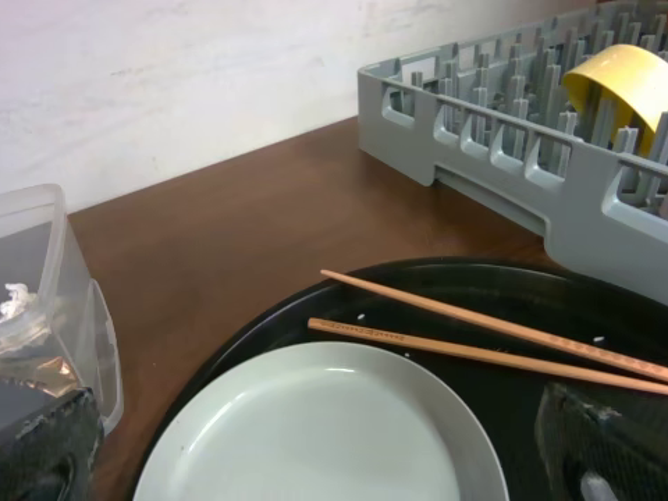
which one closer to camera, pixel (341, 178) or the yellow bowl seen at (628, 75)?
yellow bowl seen at (628, 75)

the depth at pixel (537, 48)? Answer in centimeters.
64.7

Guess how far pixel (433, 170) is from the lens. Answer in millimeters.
497

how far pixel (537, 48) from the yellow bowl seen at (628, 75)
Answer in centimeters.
28.1

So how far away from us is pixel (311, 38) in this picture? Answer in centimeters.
64.5

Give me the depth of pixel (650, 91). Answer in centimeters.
39.6

